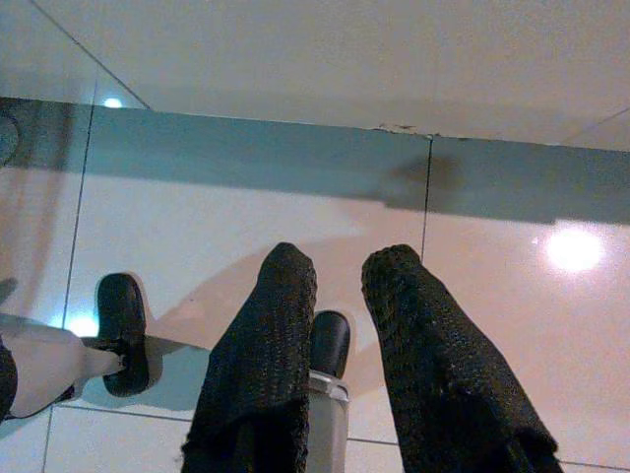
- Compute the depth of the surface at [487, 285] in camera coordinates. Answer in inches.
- 24.0 inches
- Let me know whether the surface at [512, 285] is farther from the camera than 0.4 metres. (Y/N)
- Y
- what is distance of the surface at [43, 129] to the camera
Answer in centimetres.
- 66.8 centimetres
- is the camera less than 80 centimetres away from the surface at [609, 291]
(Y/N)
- Y
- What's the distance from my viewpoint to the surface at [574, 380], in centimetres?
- 59.2 centimetres
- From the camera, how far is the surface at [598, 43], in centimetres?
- 29.1 centimetres
